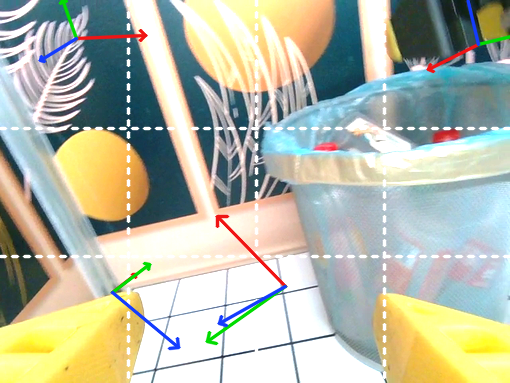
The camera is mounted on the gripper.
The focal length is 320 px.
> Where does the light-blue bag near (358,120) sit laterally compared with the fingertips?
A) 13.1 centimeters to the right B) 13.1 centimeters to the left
A)
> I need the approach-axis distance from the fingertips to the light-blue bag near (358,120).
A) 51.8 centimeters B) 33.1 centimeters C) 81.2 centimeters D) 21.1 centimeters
B)
